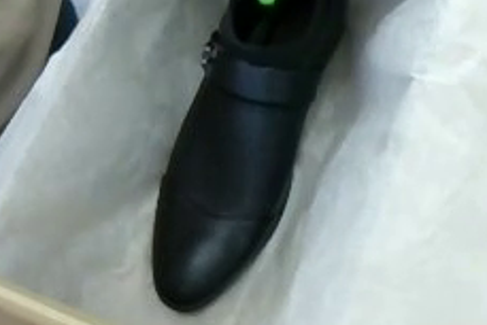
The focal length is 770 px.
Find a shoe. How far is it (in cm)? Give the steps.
Position in the image: (226, 183)
Edges: (192, 105), (299, 141)
Apparent span = sqrt((299 - 192)^2 + (141 - 105)^2) = 113 px
Real span ≈ 7.4 cm
Distance from the camera = focal length * real span / apparent span = 770 * 7.4 / 113 = 50.4 cm
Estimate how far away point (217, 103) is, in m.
0.50
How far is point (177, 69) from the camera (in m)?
0.55
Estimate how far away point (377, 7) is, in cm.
52.3
